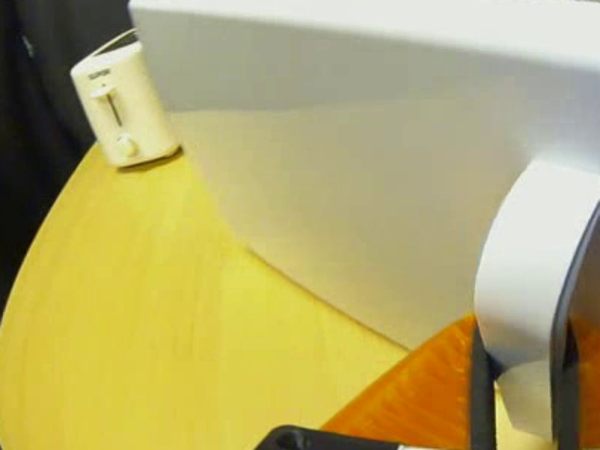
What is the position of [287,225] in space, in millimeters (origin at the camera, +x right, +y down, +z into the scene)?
(-7, 0, 266)

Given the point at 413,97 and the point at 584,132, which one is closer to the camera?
the point at 584,132

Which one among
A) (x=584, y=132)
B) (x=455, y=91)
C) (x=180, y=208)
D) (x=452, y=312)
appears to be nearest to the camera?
(x=584, y=132)

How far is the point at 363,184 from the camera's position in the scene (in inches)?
6.83

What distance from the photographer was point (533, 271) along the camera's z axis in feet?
0.309

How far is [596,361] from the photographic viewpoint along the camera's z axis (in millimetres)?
101

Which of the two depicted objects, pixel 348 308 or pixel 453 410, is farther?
pixel 348 308

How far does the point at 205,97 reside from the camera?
23.6 cm

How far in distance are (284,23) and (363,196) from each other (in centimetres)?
7.7

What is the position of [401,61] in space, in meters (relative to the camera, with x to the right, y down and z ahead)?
(0.025, -0.048, 0.116)

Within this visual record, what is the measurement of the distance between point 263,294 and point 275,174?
0.571ft

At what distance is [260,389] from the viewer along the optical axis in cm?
31.1

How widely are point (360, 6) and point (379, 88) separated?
28 millimetres

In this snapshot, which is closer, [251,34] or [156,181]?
[251,34]

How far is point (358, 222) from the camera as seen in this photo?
0.197m

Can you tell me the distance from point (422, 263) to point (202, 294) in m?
0.258

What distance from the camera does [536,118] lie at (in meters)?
0.095

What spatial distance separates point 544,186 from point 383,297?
0.151 m

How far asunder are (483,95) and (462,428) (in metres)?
0.088

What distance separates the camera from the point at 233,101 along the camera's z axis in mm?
212

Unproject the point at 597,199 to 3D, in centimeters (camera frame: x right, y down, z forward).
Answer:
(6.5, -0.5, 9.0)

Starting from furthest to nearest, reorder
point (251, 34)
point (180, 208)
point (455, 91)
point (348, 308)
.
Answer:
point (180, 208), point (348, 308), point (251, 34), point (455, 91)

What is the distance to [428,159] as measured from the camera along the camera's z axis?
5.30 inches
